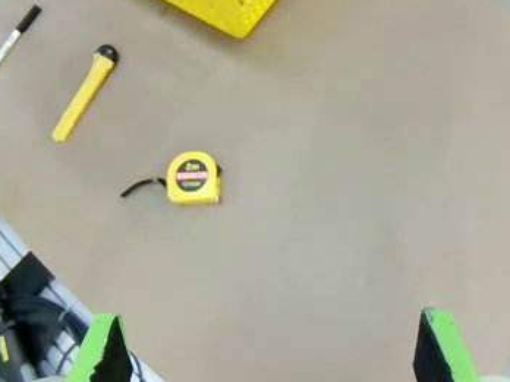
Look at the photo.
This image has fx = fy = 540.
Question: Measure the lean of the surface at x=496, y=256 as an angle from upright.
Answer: 90°.

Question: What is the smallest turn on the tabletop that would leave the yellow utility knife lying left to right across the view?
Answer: 62°.

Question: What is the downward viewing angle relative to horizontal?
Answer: 70°.

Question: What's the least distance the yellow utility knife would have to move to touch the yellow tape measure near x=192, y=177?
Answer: 12.3 cm.

